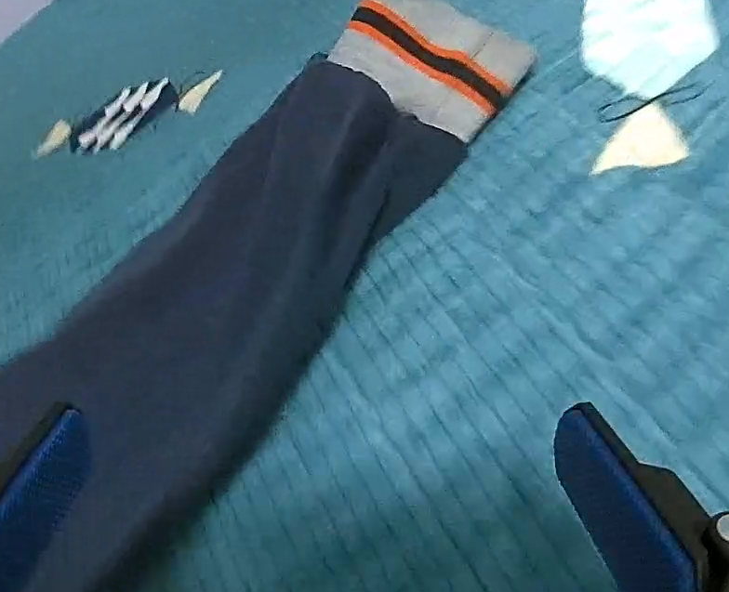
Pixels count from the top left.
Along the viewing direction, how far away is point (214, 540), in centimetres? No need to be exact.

About 17 centimetres

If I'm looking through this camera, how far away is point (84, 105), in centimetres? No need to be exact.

About 37 centimetres

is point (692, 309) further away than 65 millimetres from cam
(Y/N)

Y

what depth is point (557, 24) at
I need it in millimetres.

About 224 millimetres

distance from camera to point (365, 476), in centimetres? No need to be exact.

About 16 centimetres

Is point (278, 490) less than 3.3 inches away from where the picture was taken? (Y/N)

N

